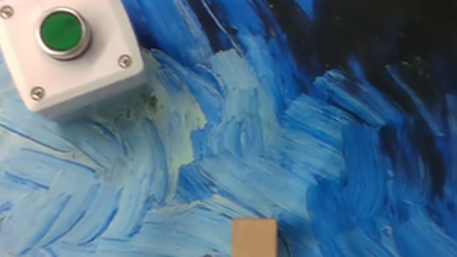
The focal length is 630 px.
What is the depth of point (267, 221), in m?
0.41
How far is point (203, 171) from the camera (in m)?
0.43
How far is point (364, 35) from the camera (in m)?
0.46
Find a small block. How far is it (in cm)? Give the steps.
Position in the image: (256, 250)
Opposite edges: (232, 243), (277, 243)
Apparent span = 277 - 232 = 45 px
Physical span ≈ 2.9 cm
Depth = focal length · physical span / apparent span = 630 · 2.9 / 45 = 40.6 cm
